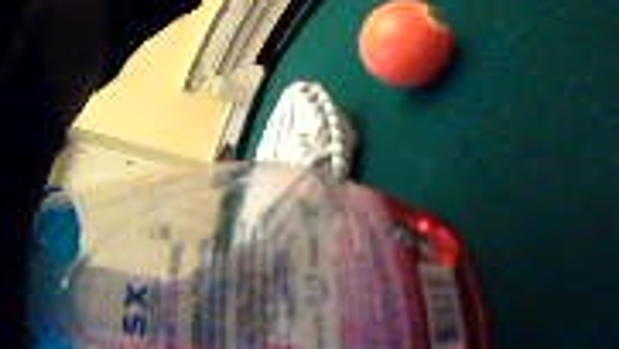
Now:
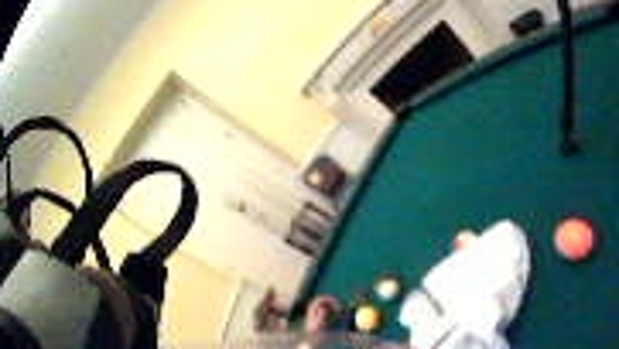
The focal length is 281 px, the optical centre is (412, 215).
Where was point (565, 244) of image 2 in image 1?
[380, 42]
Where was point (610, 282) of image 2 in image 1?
[516, 83]
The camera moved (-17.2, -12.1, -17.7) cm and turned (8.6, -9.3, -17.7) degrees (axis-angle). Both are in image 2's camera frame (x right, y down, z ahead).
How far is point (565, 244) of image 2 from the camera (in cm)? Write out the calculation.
Match in image 1: (380, 42)
Lens distortion: too large to triangulate
Estimated depth ≈ 34.2 cm
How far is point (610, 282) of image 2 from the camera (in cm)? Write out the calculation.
Match in image 1: (516, 83)
Lens distortion: too large to triangulate
Estimated depth ≈ 31.4 cm
